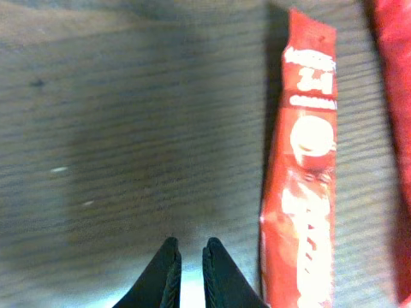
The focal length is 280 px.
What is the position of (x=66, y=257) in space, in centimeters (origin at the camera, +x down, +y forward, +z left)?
(4.1, 10.7, 5.6)

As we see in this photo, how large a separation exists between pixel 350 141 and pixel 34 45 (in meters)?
0.14

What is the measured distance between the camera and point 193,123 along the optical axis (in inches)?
4.74

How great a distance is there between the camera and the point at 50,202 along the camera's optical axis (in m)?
0.11

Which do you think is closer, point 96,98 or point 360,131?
point 96,98

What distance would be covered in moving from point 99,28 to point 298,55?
0.08 m

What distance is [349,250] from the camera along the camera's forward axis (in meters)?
0.13

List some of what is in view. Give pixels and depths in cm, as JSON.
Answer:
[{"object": "slim red Nescafe sachet", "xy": [303, 163], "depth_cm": 10.5}]

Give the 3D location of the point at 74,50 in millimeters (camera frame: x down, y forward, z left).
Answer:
(-43, 111, 54)

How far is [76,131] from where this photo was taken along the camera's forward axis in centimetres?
11.0

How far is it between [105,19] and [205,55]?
4.5cm

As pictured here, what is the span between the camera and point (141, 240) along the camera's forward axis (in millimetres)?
114

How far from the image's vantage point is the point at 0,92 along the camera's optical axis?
0.10 meters

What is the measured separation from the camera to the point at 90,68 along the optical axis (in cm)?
11.2

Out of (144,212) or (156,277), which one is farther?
(144,212)

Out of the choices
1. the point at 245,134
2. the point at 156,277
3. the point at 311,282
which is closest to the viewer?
the point at 156,277

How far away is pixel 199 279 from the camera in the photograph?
118 mm

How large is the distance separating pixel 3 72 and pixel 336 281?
0.17 meters
